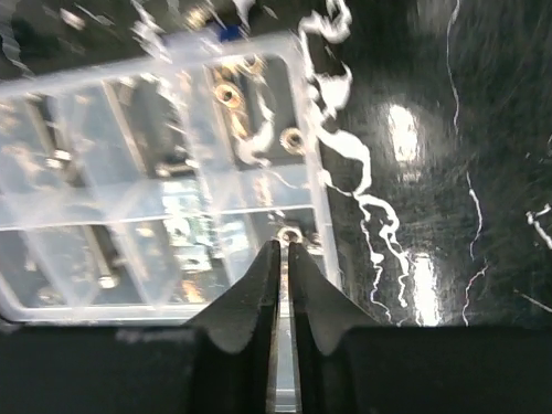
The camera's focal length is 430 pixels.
What's the distance to pixel 223,29 from the camera position?
=> 18.7 cm
Pixel 157,56 is how far from the camera?
=> 20.0 cm
how far away is pixel 324,69 from the camera in this shot
=> 18.9 cm
